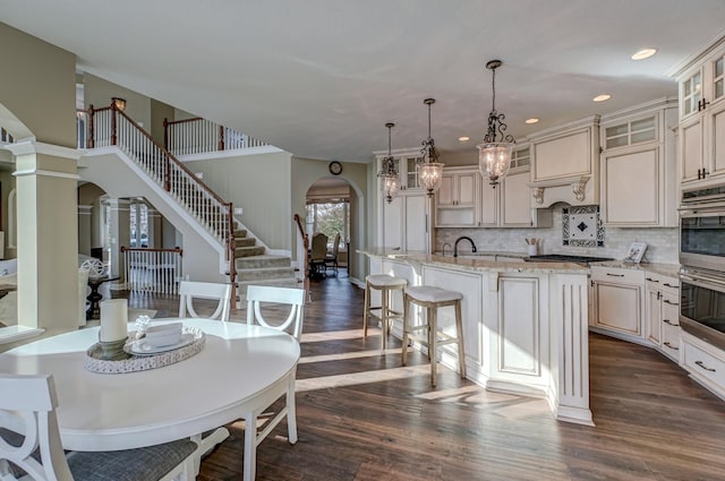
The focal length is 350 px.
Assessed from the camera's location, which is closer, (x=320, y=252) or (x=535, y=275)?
(x=535, y=275)

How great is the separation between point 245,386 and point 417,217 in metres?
4.99

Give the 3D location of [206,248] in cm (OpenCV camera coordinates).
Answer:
(-284, 14, 636)

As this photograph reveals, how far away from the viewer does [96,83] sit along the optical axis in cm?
842

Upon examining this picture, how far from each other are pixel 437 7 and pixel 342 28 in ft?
2.09

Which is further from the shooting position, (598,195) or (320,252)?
(320,252)

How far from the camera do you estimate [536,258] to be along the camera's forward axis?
4.88 metres

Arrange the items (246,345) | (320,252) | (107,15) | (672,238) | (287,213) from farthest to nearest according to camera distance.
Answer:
(320,252), (287,213), (672,238), (107,15), (246,345)

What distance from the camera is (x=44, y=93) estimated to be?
97.3 inches

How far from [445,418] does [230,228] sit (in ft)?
15.1

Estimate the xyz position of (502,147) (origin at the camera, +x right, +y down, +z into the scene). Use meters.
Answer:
(1.19, -0.79, 2.95)

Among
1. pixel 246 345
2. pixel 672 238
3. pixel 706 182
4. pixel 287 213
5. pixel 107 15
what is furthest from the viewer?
pixel 287 213

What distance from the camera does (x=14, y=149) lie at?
7.99ft

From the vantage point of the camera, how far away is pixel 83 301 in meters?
4.02

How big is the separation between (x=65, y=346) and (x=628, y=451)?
3058 millimetres

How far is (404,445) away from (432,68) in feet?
9.19

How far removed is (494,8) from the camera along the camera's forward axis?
2109 mm

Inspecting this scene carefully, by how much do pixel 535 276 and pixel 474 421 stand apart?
1.13 metres

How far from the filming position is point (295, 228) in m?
6.95

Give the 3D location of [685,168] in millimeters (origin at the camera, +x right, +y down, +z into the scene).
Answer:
(2759, -618, 2971)

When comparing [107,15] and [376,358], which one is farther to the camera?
[376,358]

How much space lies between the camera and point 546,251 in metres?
5.34

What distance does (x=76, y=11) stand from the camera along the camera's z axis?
216 cm
